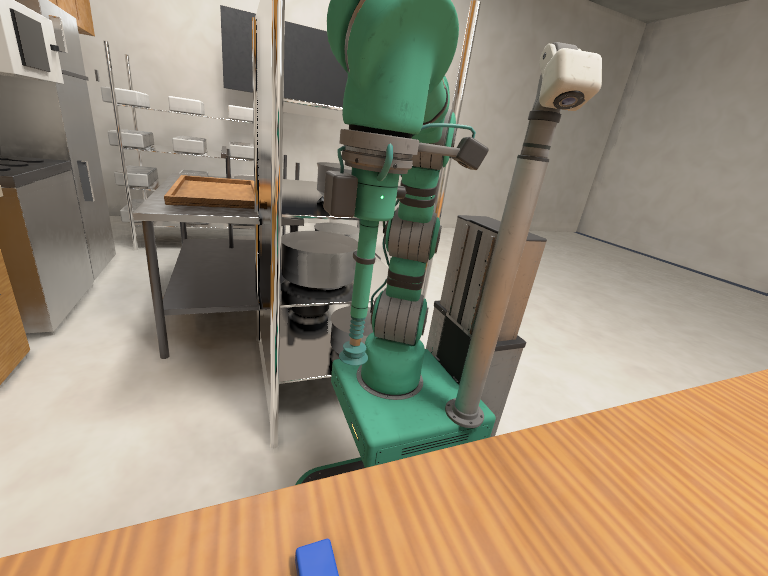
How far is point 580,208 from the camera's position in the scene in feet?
25.672

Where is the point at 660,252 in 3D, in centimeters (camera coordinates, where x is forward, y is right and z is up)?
(658.1, 510.1, 65.5)

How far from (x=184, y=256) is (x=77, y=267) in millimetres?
696

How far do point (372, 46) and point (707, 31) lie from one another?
867.2 centimetres

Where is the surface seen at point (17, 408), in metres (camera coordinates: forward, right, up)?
(1.686, -1.732, -0.569)

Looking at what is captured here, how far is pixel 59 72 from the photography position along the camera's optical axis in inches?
90.67

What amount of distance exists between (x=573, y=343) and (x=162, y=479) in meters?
2.970

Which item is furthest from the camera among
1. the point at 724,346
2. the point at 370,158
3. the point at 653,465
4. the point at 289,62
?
the point at 289,62

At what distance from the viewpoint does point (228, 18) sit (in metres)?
3.952

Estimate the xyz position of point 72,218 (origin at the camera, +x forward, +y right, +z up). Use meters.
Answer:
(2.556, -2.232, 0.498)

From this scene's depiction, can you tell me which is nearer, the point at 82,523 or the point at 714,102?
the point at 82,523

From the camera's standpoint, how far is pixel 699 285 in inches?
205.46

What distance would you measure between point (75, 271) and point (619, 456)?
3.303 metres

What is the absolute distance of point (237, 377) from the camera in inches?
82.05

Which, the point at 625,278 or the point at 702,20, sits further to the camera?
the point at 702,20

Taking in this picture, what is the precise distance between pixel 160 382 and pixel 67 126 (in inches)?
82.14

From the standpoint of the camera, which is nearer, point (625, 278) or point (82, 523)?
point (82, 523)

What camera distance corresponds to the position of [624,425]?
693 millimetres

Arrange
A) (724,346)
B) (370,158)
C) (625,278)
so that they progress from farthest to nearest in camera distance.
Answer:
(625,278)
(724,346)
(370,158)

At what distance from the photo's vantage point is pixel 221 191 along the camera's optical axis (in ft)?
8.068

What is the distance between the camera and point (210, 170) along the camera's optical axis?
4934 millimetres

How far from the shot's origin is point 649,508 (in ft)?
1.731

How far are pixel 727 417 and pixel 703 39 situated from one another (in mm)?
8113
